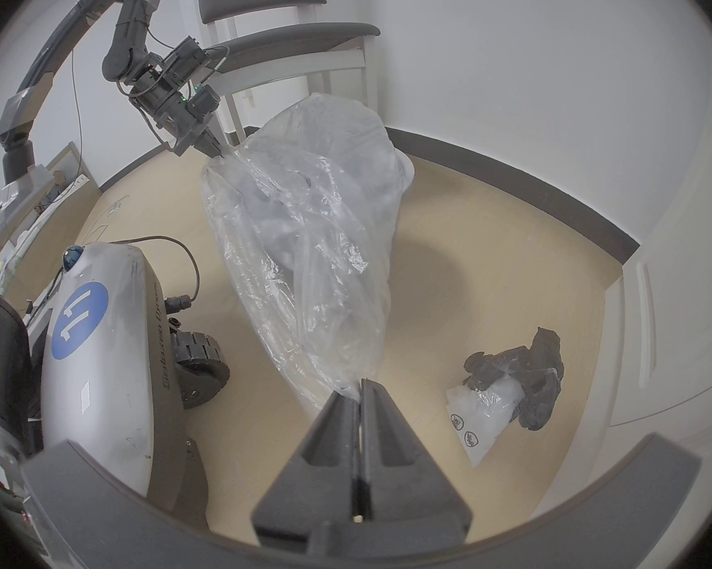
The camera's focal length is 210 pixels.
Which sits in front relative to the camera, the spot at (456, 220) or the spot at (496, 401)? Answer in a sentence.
It's the spot at (496, 401).
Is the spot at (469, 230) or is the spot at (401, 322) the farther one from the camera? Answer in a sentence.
I'd go with the spot at (469, 230).
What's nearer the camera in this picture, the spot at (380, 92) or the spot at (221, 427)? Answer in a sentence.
The closer one is the spot at (221, 427).
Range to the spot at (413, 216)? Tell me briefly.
About 535 mm from the camera.
